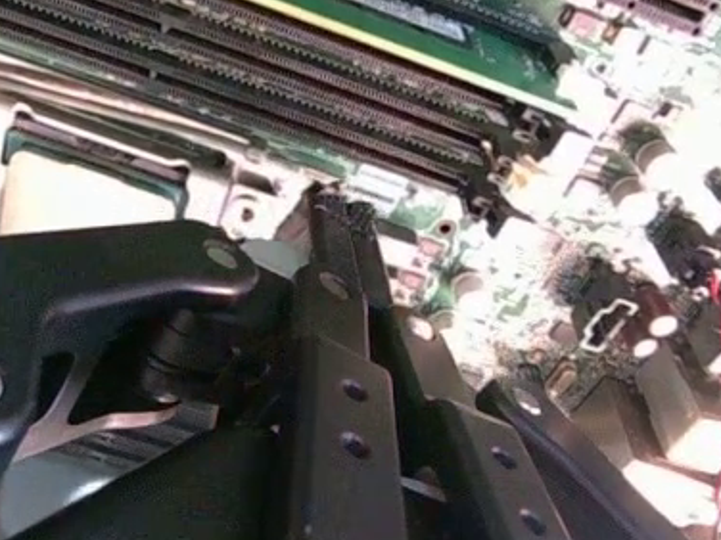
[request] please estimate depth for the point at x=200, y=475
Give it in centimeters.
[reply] Somewhere near 7.6 cm.
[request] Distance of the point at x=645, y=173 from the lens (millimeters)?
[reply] 164 mm or so.
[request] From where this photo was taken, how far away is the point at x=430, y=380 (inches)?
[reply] 4.4 in, roughly.
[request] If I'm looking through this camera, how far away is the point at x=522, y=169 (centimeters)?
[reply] The point at x=522, y=169 sits about 15.2 cm away.
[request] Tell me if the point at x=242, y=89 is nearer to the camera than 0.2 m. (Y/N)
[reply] Y.
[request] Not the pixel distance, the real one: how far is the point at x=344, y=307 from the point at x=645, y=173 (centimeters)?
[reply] Around 8.0 cm, point to point.
